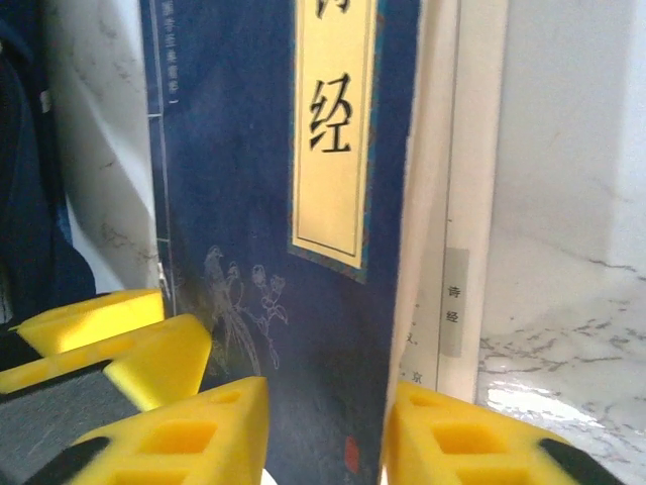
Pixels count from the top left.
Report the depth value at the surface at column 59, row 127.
22.8 centimeters
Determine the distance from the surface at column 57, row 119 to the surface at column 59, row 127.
0.5 centimeters
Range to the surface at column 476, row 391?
10.8 centimeters
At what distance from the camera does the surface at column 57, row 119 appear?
22.8 centimeters
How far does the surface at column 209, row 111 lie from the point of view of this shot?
13.0 centimeters
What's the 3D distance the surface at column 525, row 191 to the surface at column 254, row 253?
7.6 centimeters
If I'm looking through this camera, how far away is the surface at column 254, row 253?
12.2 centimeters
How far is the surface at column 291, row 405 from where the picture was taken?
11.3 centimeters
